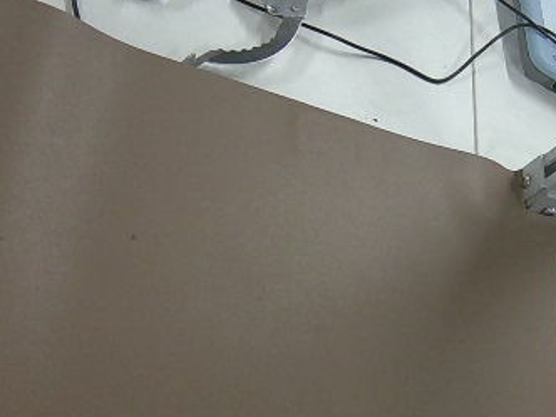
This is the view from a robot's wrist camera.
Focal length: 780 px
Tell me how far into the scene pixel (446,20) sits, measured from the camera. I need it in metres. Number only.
0.73
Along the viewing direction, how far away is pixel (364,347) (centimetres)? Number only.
43
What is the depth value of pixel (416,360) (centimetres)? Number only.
44
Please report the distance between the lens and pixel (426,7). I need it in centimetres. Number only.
73
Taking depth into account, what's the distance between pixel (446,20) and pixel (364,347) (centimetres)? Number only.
42
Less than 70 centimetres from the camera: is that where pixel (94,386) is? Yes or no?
Yes
